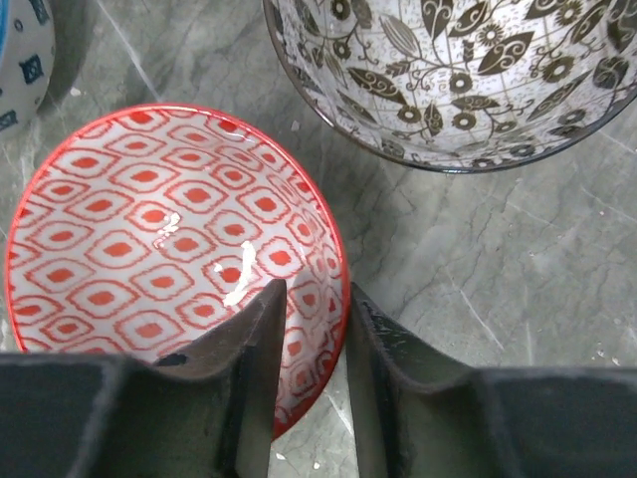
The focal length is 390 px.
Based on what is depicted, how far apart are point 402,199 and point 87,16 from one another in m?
0.17

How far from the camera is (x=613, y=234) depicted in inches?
6.25

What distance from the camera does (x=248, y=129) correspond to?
0.11 metres

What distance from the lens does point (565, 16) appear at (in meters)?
0.14

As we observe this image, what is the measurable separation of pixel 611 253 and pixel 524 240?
0.04 m

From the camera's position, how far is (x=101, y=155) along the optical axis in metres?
0.13

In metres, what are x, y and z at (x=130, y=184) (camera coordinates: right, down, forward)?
(-0.072, -0.022, 0.149)

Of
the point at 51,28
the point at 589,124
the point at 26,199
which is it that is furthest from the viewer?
the point at 51,28

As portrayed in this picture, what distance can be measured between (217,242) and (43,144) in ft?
0.34

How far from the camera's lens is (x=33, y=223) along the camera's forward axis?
132 mm

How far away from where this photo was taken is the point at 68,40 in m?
0.18

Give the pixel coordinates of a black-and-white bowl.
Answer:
[458,70]

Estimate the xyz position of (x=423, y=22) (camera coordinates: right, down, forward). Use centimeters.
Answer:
(4.2, -8.7, 15.3)

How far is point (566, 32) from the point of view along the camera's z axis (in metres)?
0.13

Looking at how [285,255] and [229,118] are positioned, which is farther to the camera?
[285,255]

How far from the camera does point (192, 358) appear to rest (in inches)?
3.06

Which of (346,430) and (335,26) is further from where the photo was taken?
(346,430)

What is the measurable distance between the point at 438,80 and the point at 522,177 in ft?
0.18
